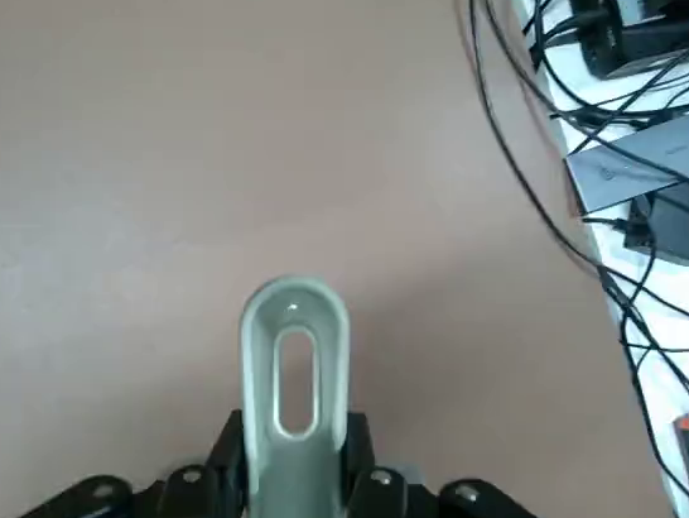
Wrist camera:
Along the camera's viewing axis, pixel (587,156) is 52.1 cm out.
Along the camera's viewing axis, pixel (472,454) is 48.5 cm out.
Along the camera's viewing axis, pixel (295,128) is 46.0 cm out.
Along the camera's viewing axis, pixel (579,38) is 54.2 cm out.
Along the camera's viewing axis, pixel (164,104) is 43.1 cm out.
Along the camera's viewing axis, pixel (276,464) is 13.9 cm out.
